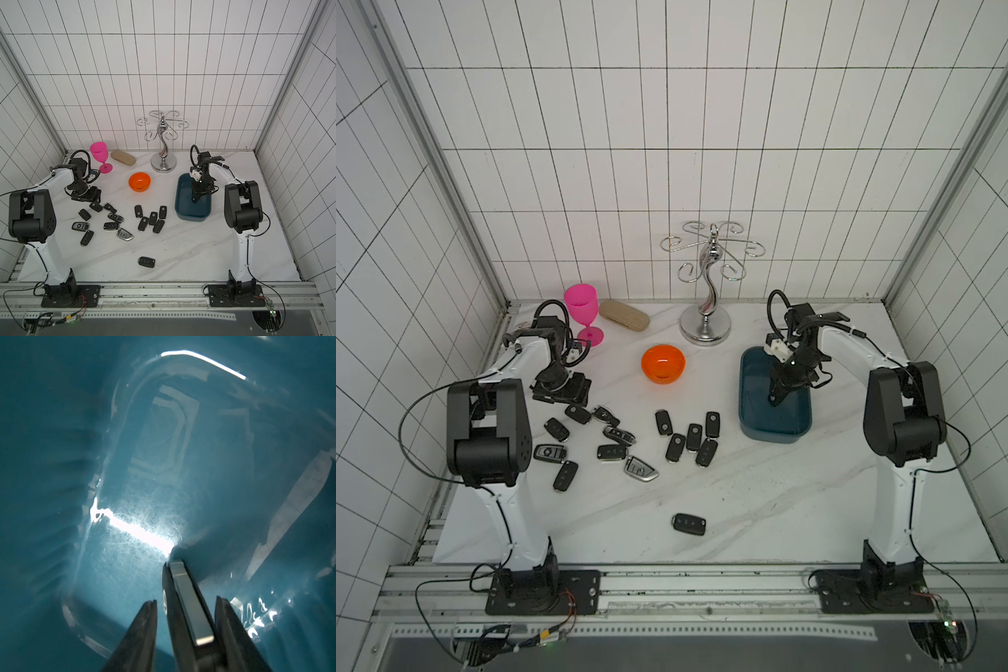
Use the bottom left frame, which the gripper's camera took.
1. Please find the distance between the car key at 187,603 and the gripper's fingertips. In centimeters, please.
I estimate 1.0 cm.
